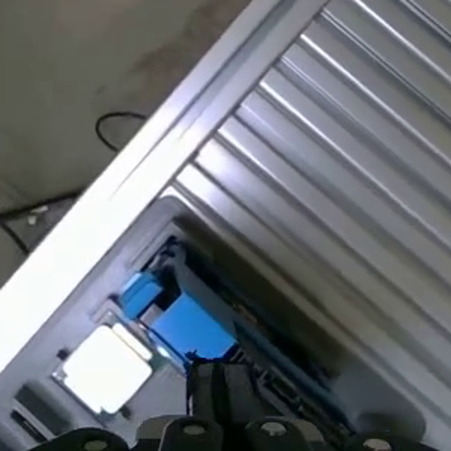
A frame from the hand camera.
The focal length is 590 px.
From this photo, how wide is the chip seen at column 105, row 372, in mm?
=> 49 millimeters.
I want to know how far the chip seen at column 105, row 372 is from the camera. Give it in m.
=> 0.348 meters.
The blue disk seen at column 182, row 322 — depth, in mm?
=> 211 millimeters.
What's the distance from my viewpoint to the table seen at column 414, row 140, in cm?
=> 36.9 centimeters.
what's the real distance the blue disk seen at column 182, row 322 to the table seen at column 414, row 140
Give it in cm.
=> 22.8 centimeters.
